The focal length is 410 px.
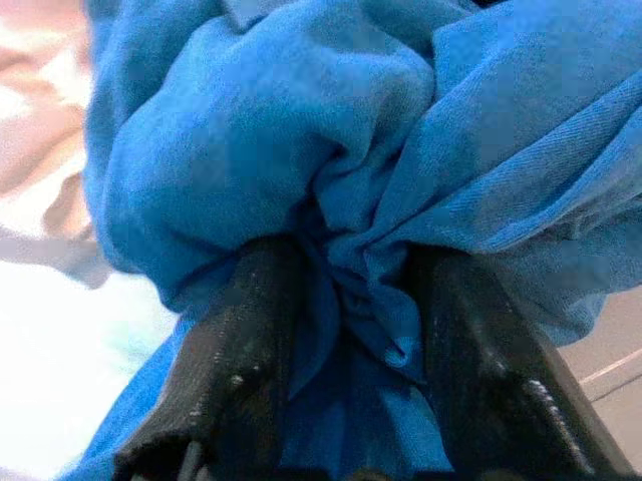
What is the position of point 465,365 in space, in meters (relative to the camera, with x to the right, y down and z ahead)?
(0.022, 0.020, 0.062)

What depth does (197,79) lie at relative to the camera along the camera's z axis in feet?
0.252

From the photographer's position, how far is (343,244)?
8.2cm

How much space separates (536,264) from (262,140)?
0.064 m

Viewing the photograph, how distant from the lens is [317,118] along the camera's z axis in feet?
0.218

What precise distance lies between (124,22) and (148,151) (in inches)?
1.52

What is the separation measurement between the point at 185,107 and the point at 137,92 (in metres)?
0.028

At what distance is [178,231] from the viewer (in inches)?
3.12

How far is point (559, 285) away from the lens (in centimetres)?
9.4

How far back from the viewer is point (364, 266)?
8.2 cm

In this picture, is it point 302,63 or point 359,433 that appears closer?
point 302,63

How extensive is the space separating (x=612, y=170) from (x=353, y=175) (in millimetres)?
44

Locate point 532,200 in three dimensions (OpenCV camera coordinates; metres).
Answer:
(0.039, -0.006, 0.074)

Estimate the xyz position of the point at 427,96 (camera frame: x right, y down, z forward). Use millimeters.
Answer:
(20, -25, 74)

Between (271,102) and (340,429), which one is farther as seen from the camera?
(340,429)

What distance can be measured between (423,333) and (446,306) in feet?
0.038

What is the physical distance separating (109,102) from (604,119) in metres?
0.103

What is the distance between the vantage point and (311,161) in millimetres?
73

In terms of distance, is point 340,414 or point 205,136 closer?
point 205,136

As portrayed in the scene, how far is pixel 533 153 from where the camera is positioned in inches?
2.79

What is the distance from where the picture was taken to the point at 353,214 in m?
0.078
